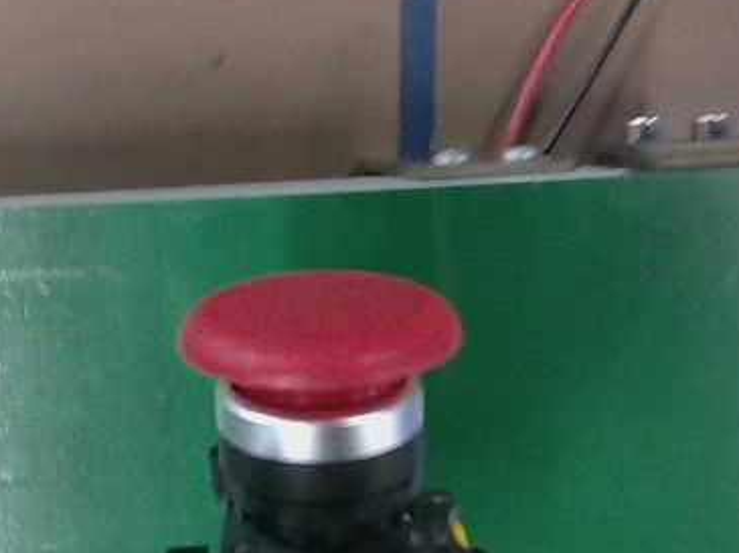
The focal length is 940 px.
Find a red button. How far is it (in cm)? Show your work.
Pixel: (335, 341)
Endpoints: (181, 350), (460, 334)
Span in pixels = √((460 − 181)² + (350 − 334)²) = 279 px
Actual span ≈ 4.3 cm
Depth = focal length × actual span ÷ span in pixels = 940 × 4.3 ÷ 279 = 14.5 cm
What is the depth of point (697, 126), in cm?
26.3
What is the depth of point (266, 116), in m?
0.263
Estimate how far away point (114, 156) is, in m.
0.264
